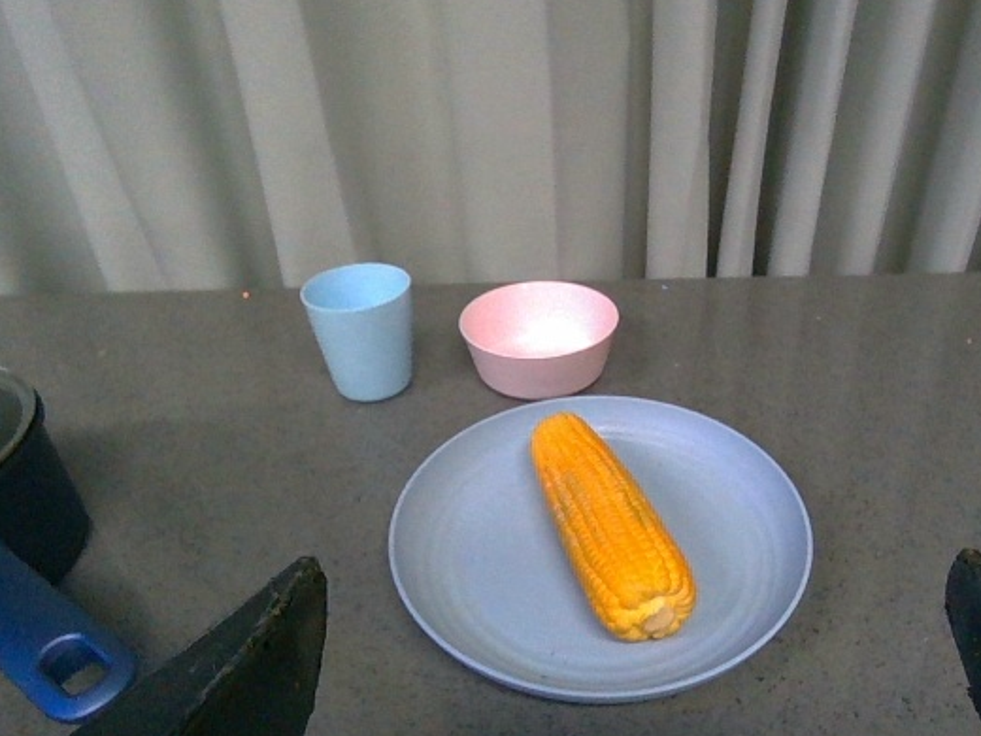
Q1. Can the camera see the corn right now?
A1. yes

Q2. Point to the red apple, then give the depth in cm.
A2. red apple not found

